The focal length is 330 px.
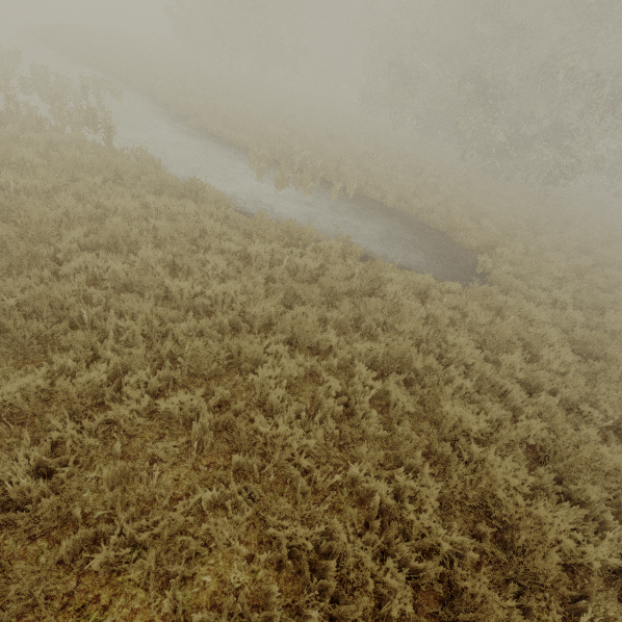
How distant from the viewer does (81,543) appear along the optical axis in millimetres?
2880

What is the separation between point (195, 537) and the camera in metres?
3.26

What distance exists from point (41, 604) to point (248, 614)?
167 centimetres

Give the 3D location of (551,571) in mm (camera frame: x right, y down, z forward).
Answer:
(2386, 2587, 3361)

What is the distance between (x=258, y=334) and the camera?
5.70 metres

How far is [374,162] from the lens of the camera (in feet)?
55.4

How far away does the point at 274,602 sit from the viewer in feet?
9.16

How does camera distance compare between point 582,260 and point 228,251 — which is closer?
point 228,251

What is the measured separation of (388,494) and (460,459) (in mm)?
1413

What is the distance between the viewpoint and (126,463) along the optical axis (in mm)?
3606

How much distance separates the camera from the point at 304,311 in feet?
20.1

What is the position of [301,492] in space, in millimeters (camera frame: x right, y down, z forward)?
(-120, 2109, 3865)

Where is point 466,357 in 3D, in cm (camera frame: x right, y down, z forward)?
(274, 82, 594)

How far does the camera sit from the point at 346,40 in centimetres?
3475

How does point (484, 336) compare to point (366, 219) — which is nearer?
point (484, 336)

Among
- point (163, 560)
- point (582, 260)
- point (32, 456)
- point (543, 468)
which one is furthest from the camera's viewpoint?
point (582, 260)

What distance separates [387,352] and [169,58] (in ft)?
109

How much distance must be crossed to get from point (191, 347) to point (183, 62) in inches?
1219

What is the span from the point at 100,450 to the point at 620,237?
21332 mm

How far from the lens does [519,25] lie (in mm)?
16117

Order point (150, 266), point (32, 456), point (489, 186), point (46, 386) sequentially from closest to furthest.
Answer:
1. point (32, 456)
2. point (46, 386)
3. point (150, 266)
4. point (489, 186)

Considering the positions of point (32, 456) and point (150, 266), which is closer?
point (32, 456)
